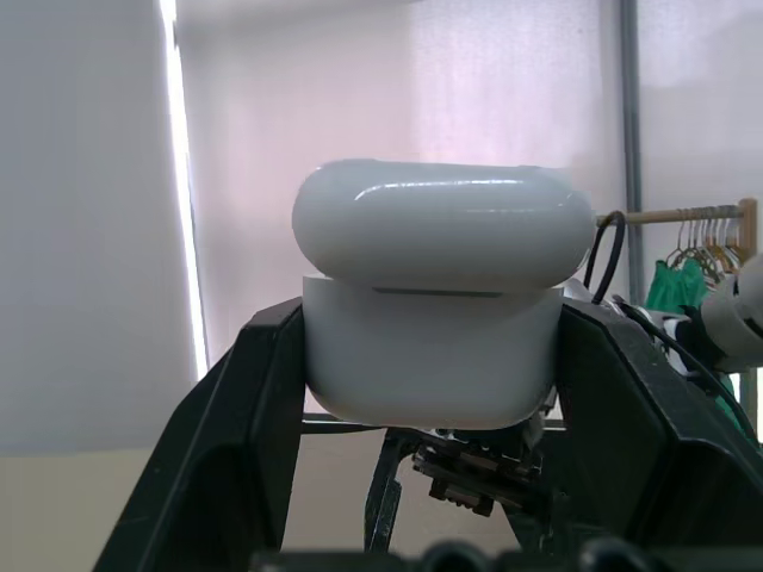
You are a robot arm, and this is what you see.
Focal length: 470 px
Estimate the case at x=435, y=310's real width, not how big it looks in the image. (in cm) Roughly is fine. 5 cm
